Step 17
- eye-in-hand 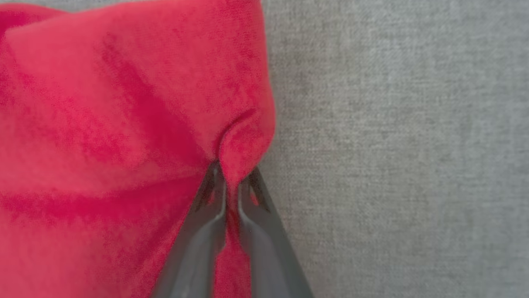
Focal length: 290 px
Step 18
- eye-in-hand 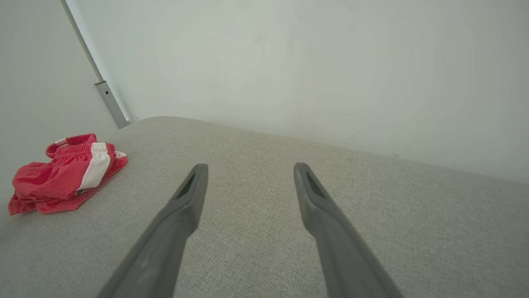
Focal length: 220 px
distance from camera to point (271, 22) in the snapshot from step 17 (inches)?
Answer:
It's roughly 3.5 inches from the lens.
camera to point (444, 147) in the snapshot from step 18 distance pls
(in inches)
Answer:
Close to 15.2 inches.
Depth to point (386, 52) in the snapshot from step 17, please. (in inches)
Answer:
It's 3.5 inches away.
